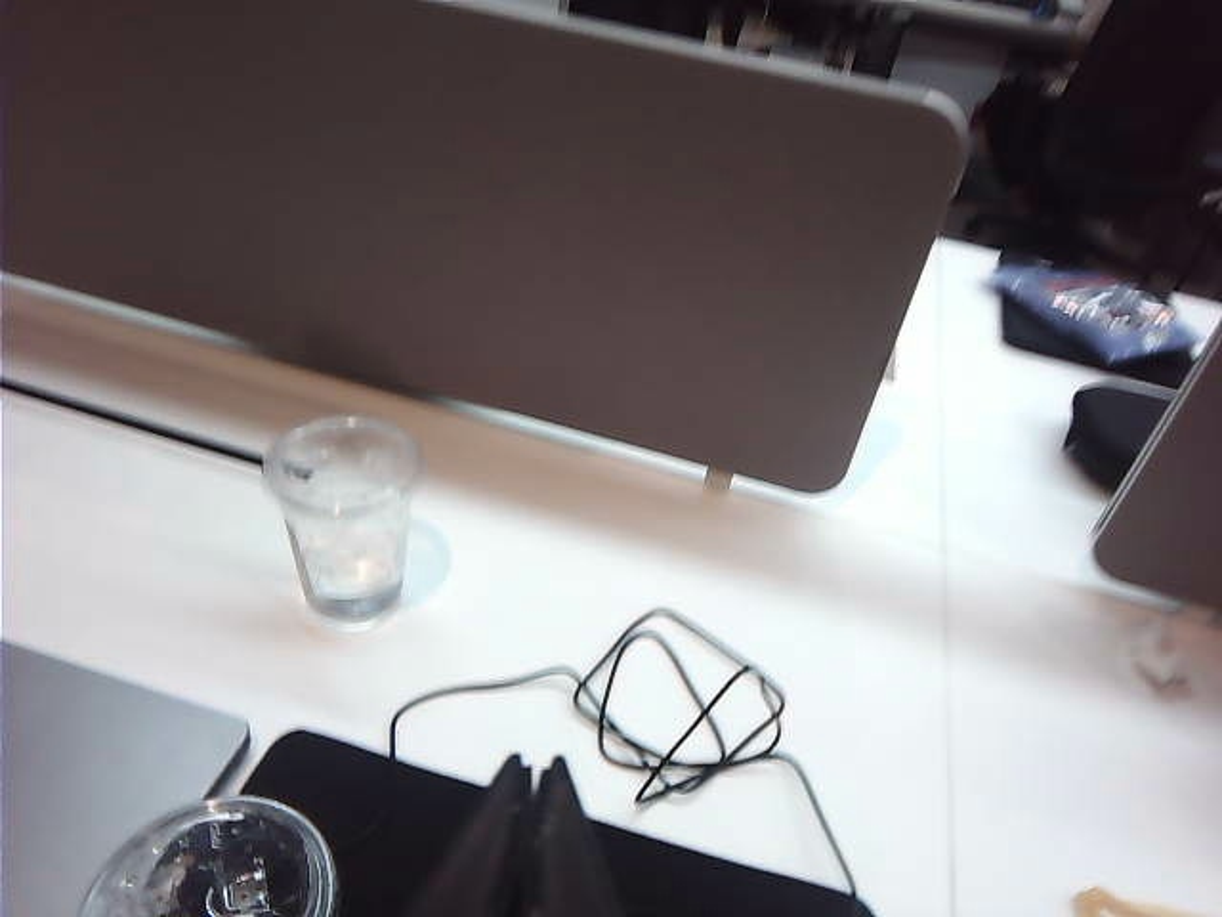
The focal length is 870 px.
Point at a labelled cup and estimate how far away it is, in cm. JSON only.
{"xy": [340, 476], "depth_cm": 54.4}
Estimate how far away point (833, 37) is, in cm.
346.6
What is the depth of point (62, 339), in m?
0.823
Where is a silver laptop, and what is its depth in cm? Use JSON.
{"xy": [104, 753], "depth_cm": 48.5}
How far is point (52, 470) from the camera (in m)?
0.684
